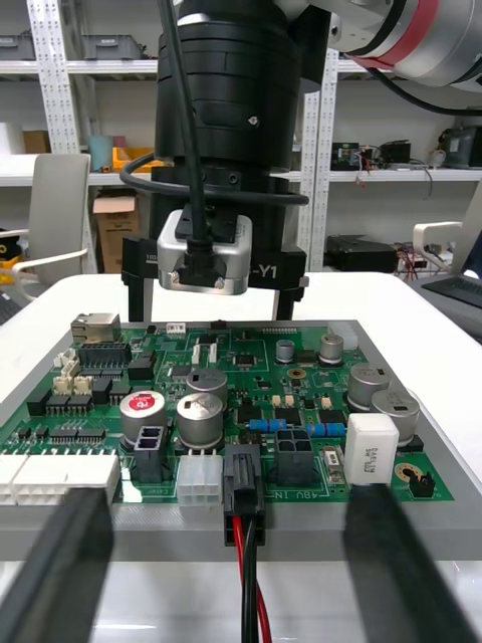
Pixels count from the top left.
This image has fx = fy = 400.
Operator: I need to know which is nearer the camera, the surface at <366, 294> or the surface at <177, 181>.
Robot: The surface at <177, 181>
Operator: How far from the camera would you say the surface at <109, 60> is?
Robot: 2.03m
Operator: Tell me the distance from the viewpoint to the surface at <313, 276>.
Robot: 0.85m
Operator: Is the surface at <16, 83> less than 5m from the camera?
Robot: Yes
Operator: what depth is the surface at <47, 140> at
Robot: 2.38m
